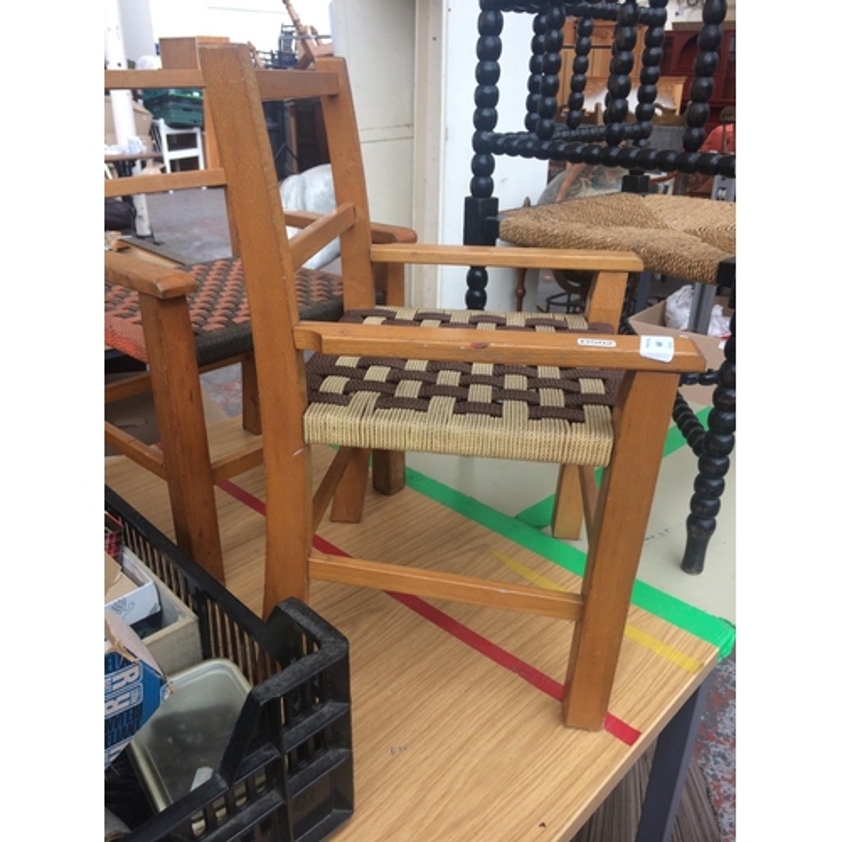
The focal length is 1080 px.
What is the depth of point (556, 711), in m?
1.071
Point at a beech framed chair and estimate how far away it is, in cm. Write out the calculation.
Position in the image: (433, 384)
Edge pixels: (201, 51), (625, 622)
Span in the image = sqrt((625 - 201)**2 + (622 - 51)**2) = 711 px
Physical span ~ 64.6 cm
Distance from the camera = focal length * physical span / span in the image = 1080 * 64.6 / 711 = 98.1 cm
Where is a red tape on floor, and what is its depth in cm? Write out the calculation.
Position in the image: (455, 628)
Edge pixels: (219, 484), (634, 740)
Span in the image = sqrt((634 - 219)**2 + (740 - 484)**2) = 488 px
Physical span ~ 51.2 cm
Distance from the camera = focal length * physical span / span in the image = 1080 * 51.2 / 488 = 113.3 cm
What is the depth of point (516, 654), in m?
1.147
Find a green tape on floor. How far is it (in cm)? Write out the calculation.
Position in the image: (575, 563)
Edge pixels: (406, 475), (733, 640)
Span in the image = sqrt((733 - 406)**2 + (640 - 475)**2) = 366 px
Physical span ~ 44.2 cm
Distance from the camera = focal length * physical span / span in the image = 1080 * 44.2 / 366 = 130.4 cm
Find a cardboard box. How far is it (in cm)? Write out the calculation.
Position in the image: (128, 686)
Edge pixels: (106, 767), (128, 625)
Span in the image = sqrt((128 - 106)**2 + (767 - 625)**2) = 144 px
Physical span ~ 11.4 cm
Distance from the camera = focal length * physical span / span in the image = 1080 * 11.4 / 144 = 85.5 cm
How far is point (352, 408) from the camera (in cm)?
98.9
